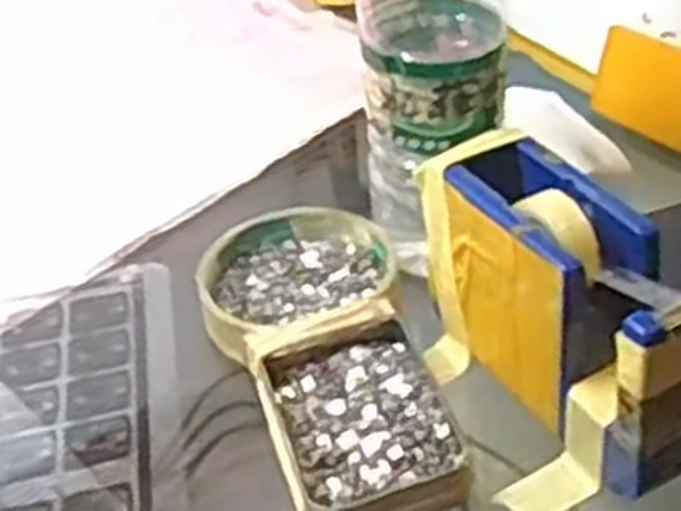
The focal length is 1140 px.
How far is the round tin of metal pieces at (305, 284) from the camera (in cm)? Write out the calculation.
Edges: (202, 318), (379, 228)
Physical size ≈ 8.6 cm
Apparent size = √((379 - 202)² + (318 - 228)²) = 199 px
Depth = focal length × physical size / apparent size = 1140 × 8.6 / 199 = 49.3 cm
